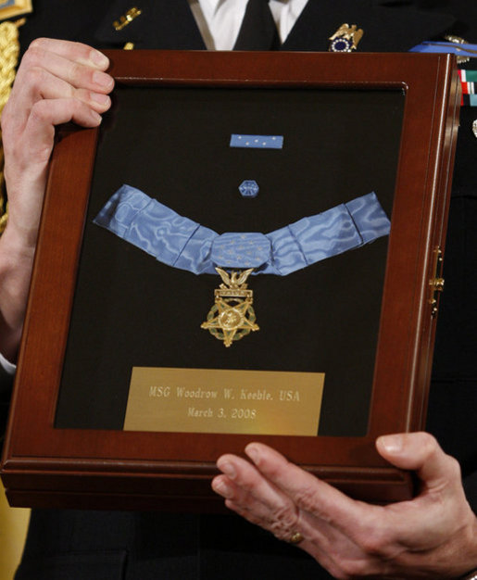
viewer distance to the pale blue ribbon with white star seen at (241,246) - 40 inches
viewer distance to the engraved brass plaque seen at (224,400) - 38 inches
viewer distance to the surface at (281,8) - 50 inches
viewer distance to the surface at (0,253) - 47 inches
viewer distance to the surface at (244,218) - 41 inches
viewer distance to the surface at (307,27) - 48 inches
